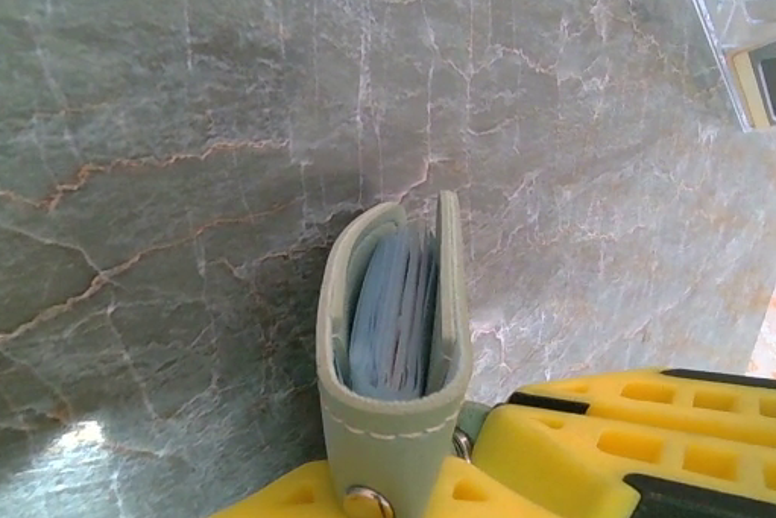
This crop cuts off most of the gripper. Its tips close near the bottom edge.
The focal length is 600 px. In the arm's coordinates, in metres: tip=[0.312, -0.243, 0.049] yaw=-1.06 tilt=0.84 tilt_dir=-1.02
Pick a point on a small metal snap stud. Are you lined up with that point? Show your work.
Small metal snap stud: pixel (368, 508)
Spot straight below the gripper: (240, 404)
Error right in the image ≈ -0.016 m, ignoring height (the point only appears right of the landing spot because of the viewpoint)
Error up in the image ≈ 0.017 m, ignoring height (the point only appears below the landing spot because of the viewpoint)
Image right, in the arm's axes = (cos(yaw), sin(yaw)) = (cos(-1.06), sin(-1.06)) = (0.489, -0.872)
Image up, in the arm's axes = (-sin(yaw), cos(yaw)) = (0.872, 0.489)
Move = error right · image right + error up · image up = -0.016 · (0.489, -0.872) + 0.017 · (0.872, 0.489) = (0.007, 0.022) m
Target = tip + move = (0.312, -0.243) + (0.007, 0.022) = (0.319, -0.221) m
Length of the move = √(0.007² + 0.022²) = 0.023 m
Lined up (within 0.02 m)? 0.023 ≥ 0.02, so no
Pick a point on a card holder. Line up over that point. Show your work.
Card holder: pixel (336, 321)
Spot straight below the gripper: (240, 404)
Error right in the image ≈ 0.000 m
Error up in the image ≈ 0.029 m
Image right, in the arm's axes = (cos(yaw), sin(yaw)) = (cos(-1.06), sin(-1.06)) = (0.489, -0.872)
Image up, in the arm's axes = (-sin(yaw), cos(yaw)) = (0.872, 0.489)
Move = error right · image right + error up · image up = 0.000 · (0.489, -0.872) + 0.029 · (0.872, 0.489) = (0.025, 0.014) m
Target = tip + move = (0.312, -0.243) + (0.025, 0.014) = (0.337, -0.229) m
Length of the move = √(0.025² + 0.014²) = 0.029 m
Lined up before the move (within 0.02 m)? 0.029 ≥ 0.02, so no
